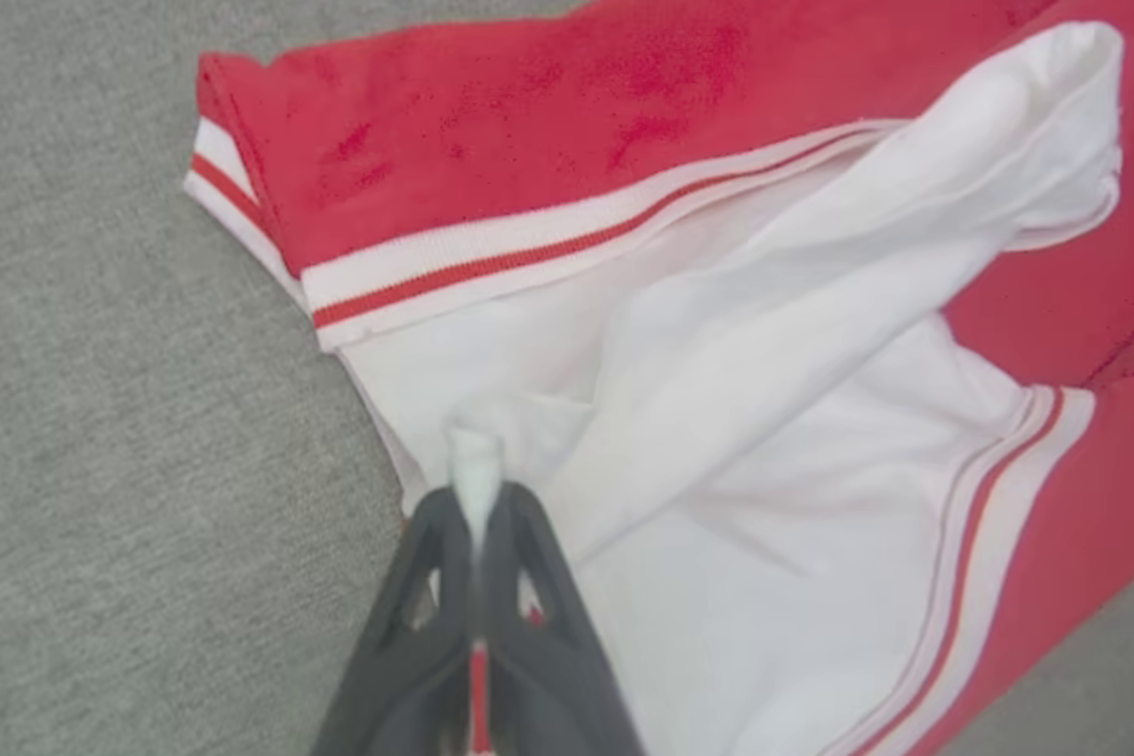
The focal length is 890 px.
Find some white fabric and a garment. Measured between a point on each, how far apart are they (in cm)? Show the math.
White fabric: pixel (753, 424), depth ≈ 17.8 cm
Garment: pixel (898, 244), depth ≈ 19.1 cm
Difference across the image ≈ 5.2 cm
Depth difference = 19.1 - 17.8 = 1.3 cm
Total distance = √(difference across the image² + depth difference²) = √(5.2² + 1.3²) = 5.4 cm
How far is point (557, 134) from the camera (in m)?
0.200
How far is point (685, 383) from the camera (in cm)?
17.6
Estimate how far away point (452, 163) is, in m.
0.195
